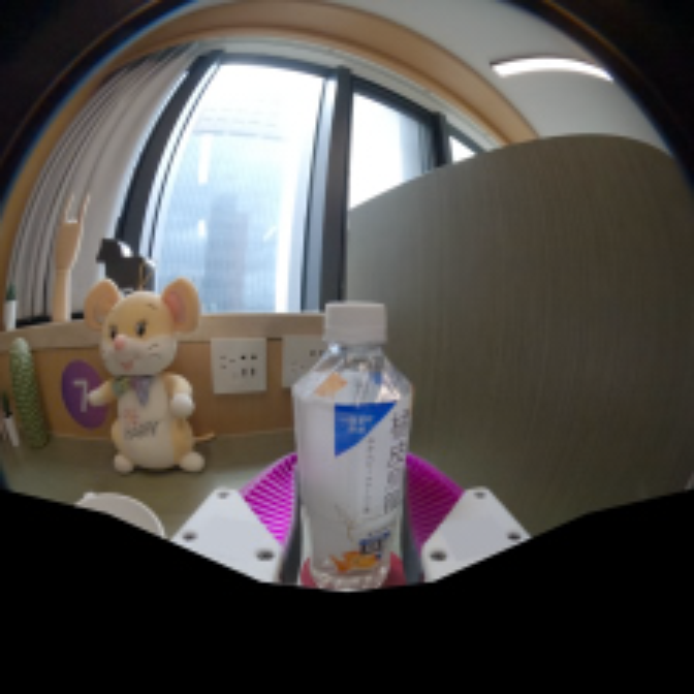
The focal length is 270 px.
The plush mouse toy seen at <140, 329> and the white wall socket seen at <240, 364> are 17.4cm apart.
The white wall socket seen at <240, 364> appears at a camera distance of 40.0cm.
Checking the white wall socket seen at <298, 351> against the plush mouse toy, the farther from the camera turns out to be the white wall socket.
